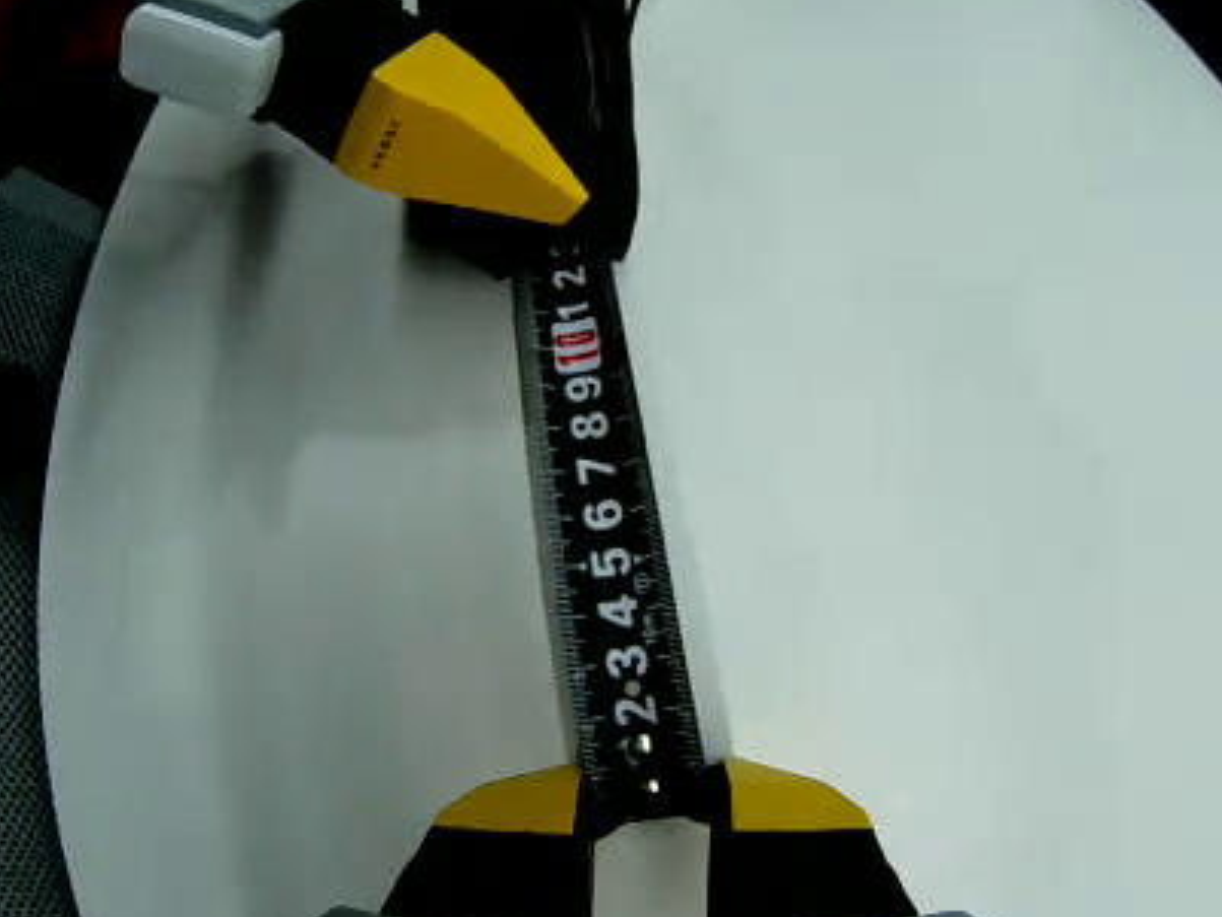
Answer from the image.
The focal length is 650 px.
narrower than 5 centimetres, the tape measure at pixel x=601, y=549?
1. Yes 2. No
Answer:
1
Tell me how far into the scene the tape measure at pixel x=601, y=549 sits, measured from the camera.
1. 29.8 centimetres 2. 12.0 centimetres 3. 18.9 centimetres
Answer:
2
